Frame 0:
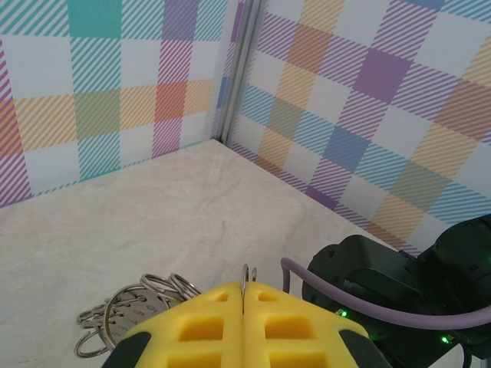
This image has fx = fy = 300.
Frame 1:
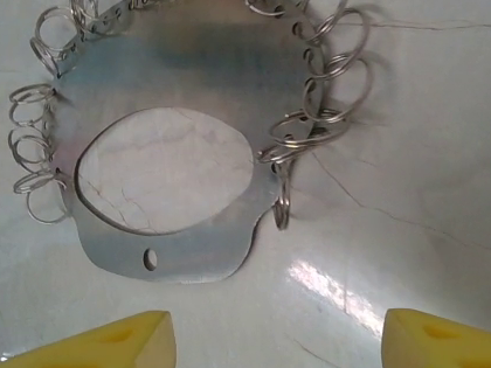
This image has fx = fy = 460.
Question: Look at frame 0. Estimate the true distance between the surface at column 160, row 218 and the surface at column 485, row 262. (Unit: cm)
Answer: 46.5 centimetres

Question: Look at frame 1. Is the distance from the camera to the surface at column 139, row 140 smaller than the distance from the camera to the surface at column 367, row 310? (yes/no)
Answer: No

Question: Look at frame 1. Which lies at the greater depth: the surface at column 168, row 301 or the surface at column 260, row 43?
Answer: The surface at column 168, row 301

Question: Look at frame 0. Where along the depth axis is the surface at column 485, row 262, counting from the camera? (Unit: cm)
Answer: 20.2 centimetres

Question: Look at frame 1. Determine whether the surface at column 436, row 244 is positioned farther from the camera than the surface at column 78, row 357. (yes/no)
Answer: Yes

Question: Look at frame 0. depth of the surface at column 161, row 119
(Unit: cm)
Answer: 68.9 centimetres

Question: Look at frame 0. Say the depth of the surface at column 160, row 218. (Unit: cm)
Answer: 54.7 centimetres

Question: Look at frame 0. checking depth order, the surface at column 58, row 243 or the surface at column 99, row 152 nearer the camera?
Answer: The surface at column 58, row 243

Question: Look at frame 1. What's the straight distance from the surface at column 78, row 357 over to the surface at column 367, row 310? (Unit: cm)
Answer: 8.2 centimetres

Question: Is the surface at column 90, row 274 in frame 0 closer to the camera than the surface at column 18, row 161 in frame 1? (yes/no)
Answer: No

